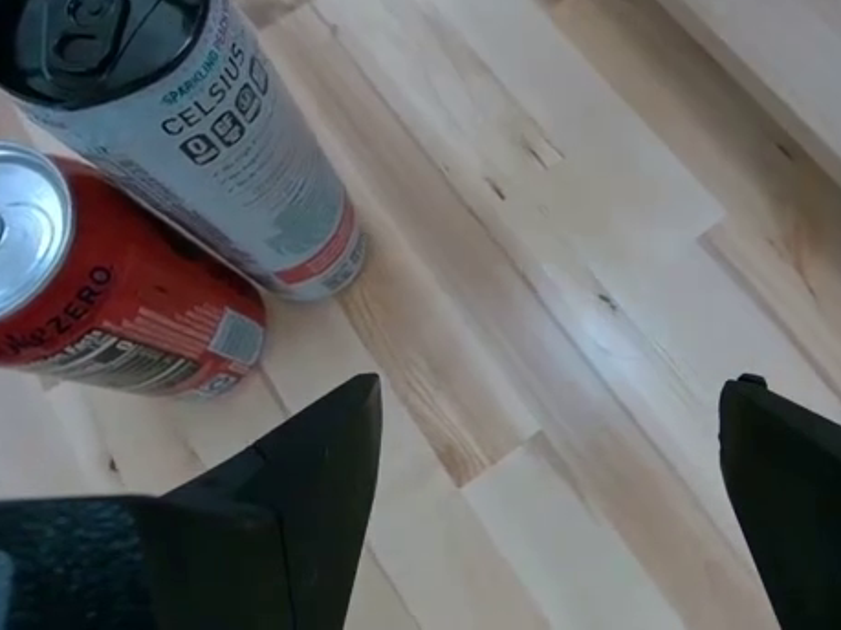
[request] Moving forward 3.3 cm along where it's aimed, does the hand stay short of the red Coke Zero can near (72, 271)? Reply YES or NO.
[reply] YES
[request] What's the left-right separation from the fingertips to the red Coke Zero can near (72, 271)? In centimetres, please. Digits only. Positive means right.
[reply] -12.9
